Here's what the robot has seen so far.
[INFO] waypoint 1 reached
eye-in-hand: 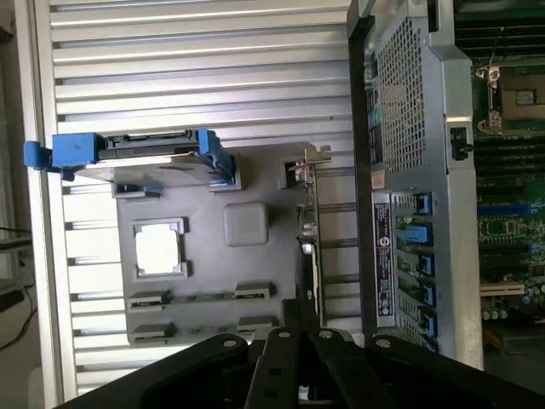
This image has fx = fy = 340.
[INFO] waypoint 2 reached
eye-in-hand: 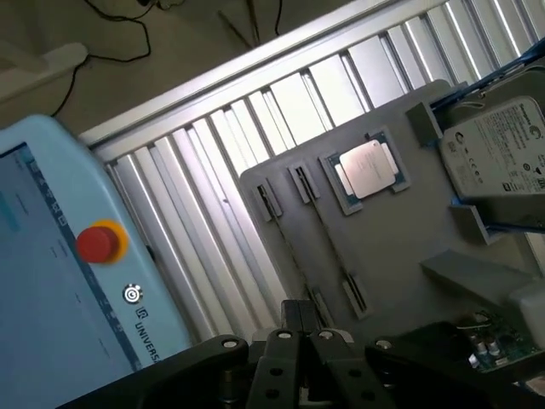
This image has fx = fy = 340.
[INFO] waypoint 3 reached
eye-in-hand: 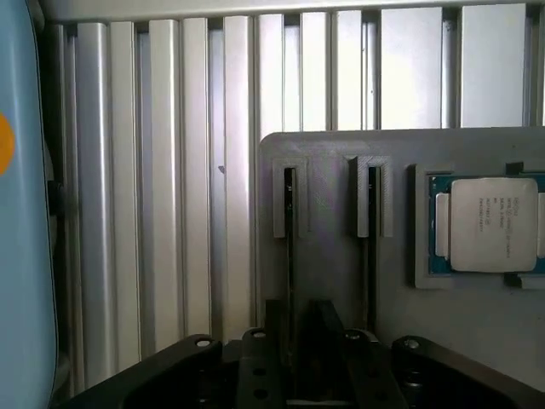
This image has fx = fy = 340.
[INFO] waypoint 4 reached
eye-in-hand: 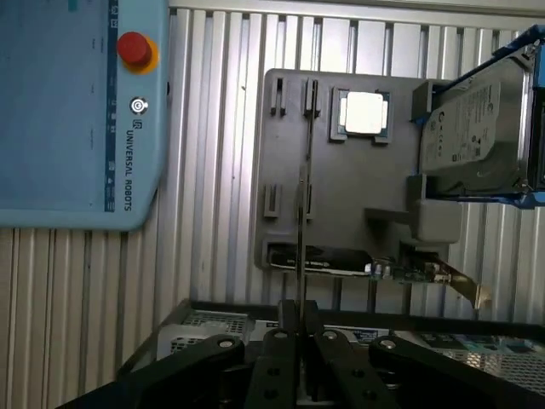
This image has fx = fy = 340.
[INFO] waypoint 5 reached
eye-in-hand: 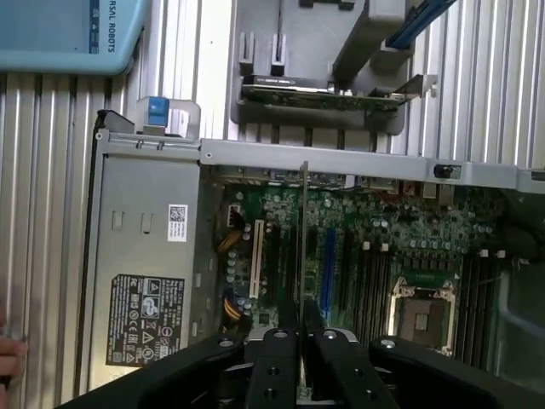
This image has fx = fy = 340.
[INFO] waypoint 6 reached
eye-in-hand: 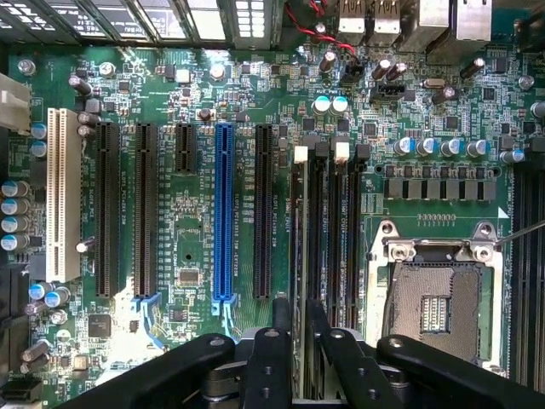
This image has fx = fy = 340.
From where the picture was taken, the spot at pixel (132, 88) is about 18cm away.
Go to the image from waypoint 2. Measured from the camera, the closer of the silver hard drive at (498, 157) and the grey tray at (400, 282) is the silver hard drive.
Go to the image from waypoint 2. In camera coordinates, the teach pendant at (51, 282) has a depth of 29cm.
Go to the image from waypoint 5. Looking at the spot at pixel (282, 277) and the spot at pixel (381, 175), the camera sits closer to the spot at pixel (381, 175).
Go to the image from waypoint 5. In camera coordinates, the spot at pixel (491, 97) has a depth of 41cm.
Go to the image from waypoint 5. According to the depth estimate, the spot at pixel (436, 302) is 39cm from the camera.
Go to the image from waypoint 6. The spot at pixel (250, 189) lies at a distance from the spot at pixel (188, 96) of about 6cm.
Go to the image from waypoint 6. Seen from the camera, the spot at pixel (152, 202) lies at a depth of 18cm.
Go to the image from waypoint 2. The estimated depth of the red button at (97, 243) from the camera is 26cm.
